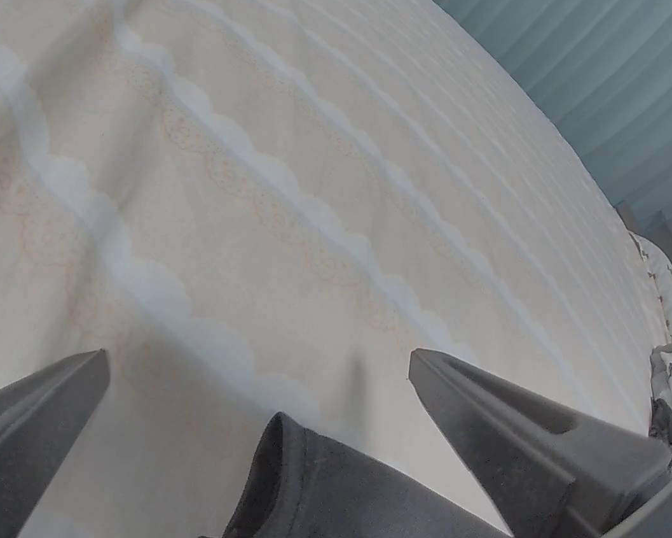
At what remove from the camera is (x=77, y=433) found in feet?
0.22

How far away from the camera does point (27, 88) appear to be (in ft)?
0.24

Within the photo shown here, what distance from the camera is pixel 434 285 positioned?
0.626ft

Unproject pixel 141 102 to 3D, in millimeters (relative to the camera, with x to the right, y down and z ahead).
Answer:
(-83, -71, 114)

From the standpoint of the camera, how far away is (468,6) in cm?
104.1

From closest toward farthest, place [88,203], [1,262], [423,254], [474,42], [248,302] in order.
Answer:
1. [1,262]
2. [88,203]
3. [248,302]
4. [423,254]
5. [474,42]

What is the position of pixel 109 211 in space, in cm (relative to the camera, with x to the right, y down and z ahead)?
(-7.7, -1.7, 9.4)

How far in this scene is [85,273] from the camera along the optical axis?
0.08 meters

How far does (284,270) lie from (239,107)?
0.292 ft

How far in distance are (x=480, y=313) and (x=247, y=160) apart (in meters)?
0.17

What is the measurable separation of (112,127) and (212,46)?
9.5 centimetres

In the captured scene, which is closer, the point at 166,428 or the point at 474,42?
the point at 166,428

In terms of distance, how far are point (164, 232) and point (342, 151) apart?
0.12m

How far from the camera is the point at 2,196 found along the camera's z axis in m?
0.07

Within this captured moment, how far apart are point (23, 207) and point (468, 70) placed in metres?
0.65

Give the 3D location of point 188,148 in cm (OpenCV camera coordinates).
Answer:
(-6.2, -5.0, 12.3)

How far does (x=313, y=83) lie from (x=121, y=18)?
128 mm

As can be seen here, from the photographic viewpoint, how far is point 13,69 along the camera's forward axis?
7.7cm

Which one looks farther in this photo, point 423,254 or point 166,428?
point 423,254

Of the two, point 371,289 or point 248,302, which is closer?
point 248,302

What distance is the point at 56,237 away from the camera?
0.261 feet

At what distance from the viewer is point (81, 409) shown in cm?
6.8

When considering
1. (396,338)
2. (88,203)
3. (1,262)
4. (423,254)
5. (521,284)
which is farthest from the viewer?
(521,284)
